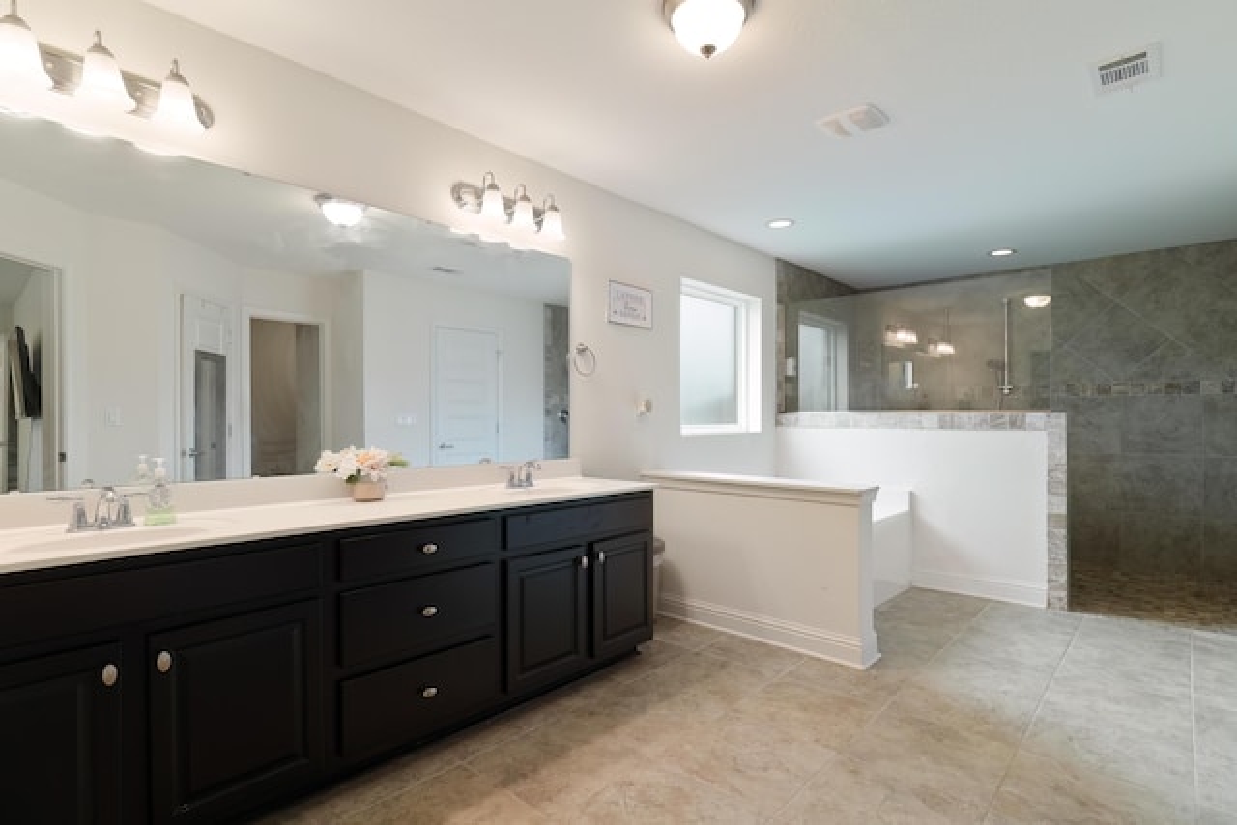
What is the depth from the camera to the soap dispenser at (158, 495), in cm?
178.4
